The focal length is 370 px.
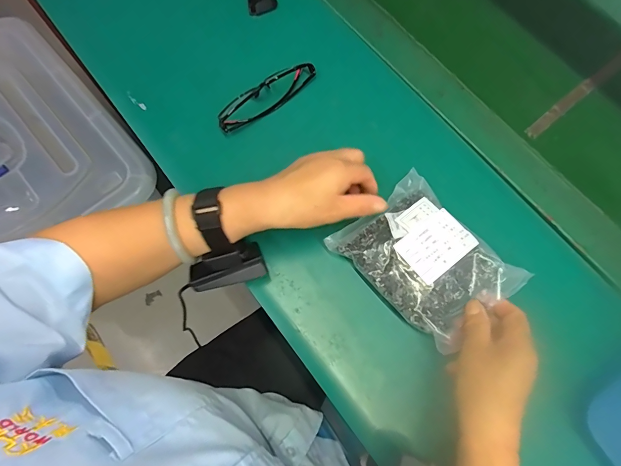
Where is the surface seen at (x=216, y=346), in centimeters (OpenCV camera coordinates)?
(-13.5, 16.3, 53.4)

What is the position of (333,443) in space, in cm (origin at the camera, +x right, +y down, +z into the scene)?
(3.4, 30.4, 53.2)

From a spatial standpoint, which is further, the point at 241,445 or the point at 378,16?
the point at 378,16

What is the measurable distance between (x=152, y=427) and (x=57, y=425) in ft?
0.165

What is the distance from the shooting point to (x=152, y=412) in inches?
9.41

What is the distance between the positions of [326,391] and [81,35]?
644 mm

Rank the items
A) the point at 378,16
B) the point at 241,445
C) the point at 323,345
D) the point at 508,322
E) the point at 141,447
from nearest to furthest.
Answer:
the point at 141,447 < the point at 241,445 < the point at 508,322 < the point at 323,345 < the point at 378,16

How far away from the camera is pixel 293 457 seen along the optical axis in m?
0.411

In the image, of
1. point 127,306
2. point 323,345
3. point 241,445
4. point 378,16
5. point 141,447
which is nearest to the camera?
point 141,447

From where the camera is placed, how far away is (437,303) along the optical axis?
354 millimetres

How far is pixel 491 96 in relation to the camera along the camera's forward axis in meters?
0.493

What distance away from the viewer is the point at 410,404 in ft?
1.130

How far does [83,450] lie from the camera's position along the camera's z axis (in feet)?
0.642

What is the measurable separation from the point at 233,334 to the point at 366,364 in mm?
249

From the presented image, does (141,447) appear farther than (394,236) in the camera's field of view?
No

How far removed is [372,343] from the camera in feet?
1.200

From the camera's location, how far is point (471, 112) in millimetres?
452

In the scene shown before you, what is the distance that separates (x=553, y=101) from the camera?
1.541 feet

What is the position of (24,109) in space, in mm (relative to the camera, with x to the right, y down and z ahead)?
(-628, -271, 827)

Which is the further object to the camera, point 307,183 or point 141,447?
point 307,183

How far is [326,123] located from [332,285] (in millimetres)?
457

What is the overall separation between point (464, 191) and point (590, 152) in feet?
0.512

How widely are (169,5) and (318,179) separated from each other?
0.470m
